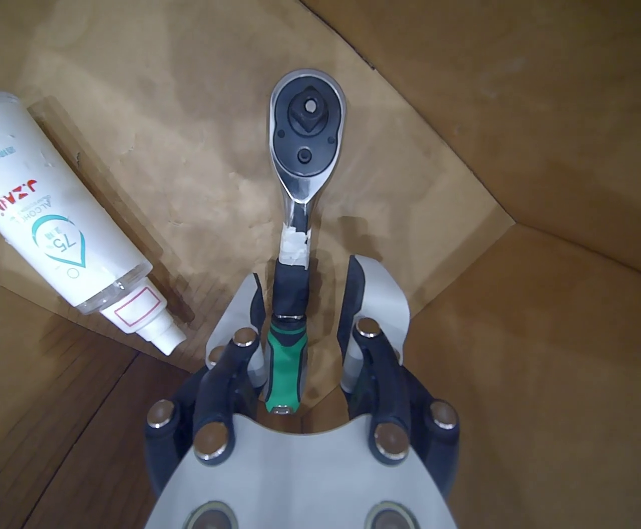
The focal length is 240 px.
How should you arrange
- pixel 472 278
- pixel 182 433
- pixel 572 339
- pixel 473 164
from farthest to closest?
pixel 472 278
pixel 473 164
pixel 572 339
pixel 182 433

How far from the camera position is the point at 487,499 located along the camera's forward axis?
3.21 inches

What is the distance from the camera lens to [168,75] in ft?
0.311

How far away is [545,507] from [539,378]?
1.67 inches

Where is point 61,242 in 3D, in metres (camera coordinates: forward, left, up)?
(0.093, 0.102, 0.010)

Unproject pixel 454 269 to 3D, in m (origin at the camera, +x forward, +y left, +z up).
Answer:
(0.146, -0.088, -0.002)

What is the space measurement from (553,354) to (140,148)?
199 millimetres

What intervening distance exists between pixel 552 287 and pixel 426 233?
0.061 meters

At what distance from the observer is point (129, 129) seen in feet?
0.341

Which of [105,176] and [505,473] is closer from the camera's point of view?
[505,473]

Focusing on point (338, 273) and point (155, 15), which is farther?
point (338, 273)

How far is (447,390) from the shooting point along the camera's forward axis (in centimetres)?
11.9

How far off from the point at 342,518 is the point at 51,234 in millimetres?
135

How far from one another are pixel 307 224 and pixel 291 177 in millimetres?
23

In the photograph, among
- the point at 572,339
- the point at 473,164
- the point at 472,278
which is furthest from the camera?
the point at 472,278

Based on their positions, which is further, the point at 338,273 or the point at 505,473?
the point at 338,273

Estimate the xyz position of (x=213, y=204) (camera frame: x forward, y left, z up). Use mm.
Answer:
(122, 51, 32)

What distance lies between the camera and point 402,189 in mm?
121

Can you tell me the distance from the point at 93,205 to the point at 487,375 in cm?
19.5

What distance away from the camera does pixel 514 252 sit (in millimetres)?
127

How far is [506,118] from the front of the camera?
6.7cm

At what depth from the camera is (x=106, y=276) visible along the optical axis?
10.4 centimetres

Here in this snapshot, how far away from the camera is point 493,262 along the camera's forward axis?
0.441ft
